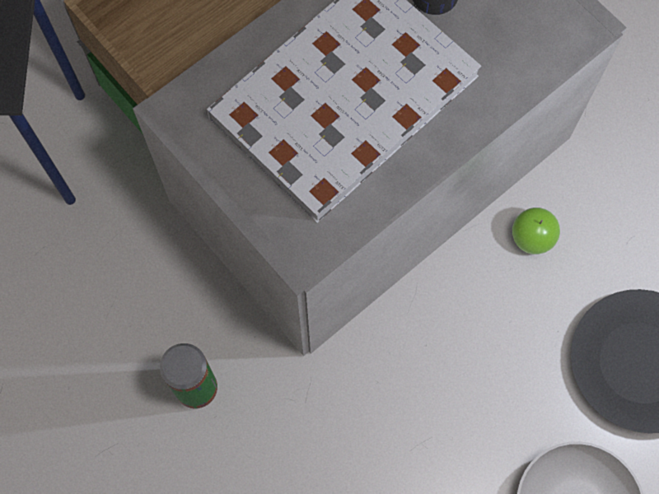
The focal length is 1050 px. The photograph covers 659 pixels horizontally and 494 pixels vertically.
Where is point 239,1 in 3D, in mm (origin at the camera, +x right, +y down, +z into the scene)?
(-113, -309, 1322)

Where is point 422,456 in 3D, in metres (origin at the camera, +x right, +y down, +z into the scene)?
(0.114, 0.256, 1.287)

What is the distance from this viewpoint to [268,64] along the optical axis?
1126mm

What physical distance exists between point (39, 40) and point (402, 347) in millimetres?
663

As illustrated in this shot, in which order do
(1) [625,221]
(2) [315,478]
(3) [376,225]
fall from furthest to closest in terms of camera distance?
1. (1) [625,221]
2. (2) [315,478]
3. (3) [376,225]

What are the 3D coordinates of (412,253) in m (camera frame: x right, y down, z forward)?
(0.101, 0.008, 1.284)

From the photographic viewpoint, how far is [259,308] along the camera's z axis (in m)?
1.347

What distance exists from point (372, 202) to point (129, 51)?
0.403 meters

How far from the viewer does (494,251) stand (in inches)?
54.02

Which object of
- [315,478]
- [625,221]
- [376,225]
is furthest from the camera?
[625,221]

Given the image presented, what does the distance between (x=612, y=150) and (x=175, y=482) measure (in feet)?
2.357

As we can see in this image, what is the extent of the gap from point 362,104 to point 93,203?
458 mm

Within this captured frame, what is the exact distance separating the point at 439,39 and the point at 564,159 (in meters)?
0.357

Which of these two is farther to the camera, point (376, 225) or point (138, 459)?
point (138, 459)

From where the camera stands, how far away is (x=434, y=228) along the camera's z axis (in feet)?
4.142

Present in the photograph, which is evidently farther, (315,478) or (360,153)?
(315,478)

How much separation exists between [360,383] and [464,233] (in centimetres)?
24.2

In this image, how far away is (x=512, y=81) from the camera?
3.760 feet

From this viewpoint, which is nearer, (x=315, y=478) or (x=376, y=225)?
(x=376, y=225)

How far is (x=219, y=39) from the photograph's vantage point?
51.35 inches

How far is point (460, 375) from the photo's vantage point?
1320 millimetres

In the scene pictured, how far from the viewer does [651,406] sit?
130.1 cm

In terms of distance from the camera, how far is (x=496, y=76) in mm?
1148
